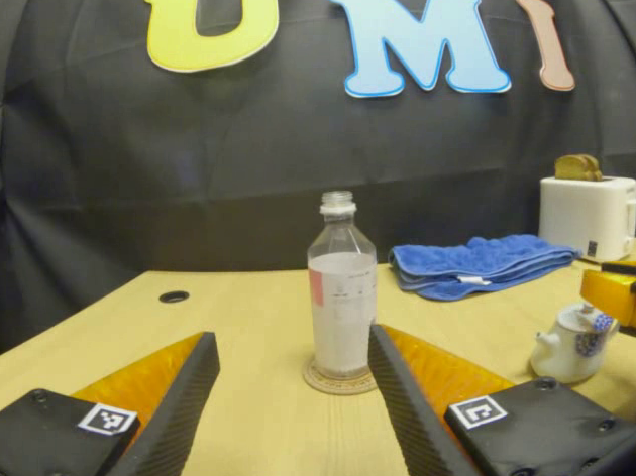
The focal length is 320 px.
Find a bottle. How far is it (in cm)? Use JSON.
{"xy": [341, 252], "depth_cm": 26.9}
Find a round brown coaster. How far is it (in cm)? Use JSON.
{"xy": [341, 386], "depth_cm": 26.0}
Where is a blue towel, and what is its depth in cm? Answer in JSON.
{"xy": [489, 265], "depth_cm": 44.9}
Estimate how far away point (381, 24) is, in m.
0.537
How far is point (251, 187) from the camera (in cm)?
59.9
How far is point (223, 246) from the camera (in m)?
0.626
